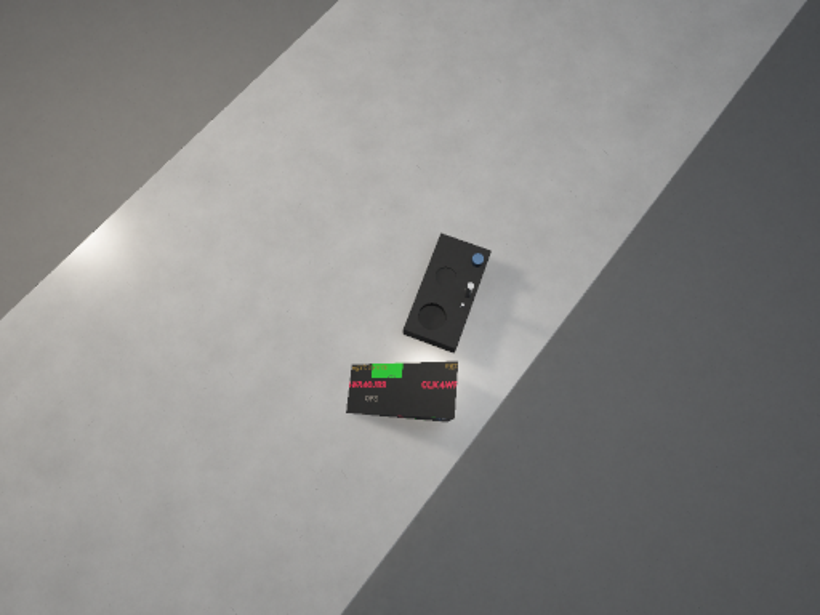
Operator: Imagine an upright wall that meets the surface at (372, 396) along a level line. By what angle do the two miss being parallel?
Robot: 52°
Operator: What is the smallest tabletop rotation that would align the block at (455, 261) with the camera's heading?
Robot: 19°
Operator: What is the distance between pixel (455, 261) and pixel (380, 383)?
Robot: 0.195 meters
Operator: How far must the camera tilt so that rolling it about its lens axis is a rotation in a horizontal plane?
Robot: 15°
